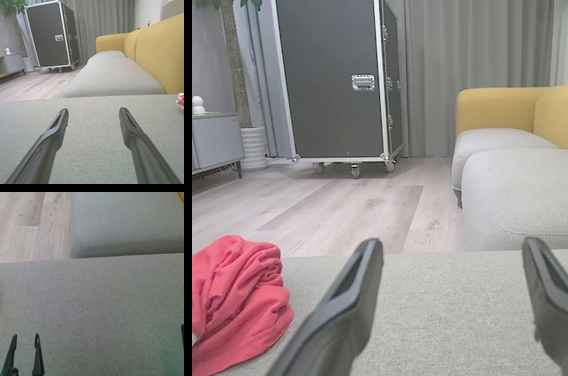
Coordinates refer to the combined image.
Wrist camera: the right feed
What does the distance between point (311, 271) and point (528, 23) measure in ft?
12.132

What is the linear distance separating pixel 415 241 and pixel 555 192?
79.4 centimetres

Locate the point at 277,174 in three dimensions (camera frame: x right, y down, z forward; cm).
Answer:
(-80.4, -9.3, 310.1)

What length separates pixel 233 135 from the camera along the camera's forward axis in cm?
291.1

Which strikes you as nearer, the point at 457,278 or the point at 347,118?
the point at 457,278

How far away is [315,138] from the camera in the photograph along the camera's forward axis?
2811 mm

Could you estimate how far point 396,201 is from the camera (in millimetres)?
2172

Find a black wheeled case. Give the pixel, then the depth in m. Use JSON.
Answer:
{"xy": [337, 74], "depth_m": 2.675}

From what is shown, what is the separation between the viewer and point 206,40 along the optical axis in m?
3.261

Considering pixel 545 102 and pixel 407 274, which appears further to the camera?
pixel 545 102

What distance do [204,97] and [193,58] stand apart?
0.965ft

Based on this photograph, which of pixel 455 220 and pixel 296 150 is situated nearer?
pixel 455 220

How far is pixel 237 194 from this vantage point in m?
2.526

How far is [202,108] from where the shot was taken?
9.631 ft

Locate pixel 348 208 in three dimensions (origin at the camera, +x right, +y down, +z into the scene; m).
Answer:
(-0.170, 0.116, 2.077)

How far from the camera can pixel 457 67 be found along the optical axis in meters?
3.574

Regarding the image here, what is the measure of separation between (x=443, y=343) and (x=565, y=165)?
39.70 inches

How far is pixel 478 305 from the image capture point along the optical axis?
1.108 feet
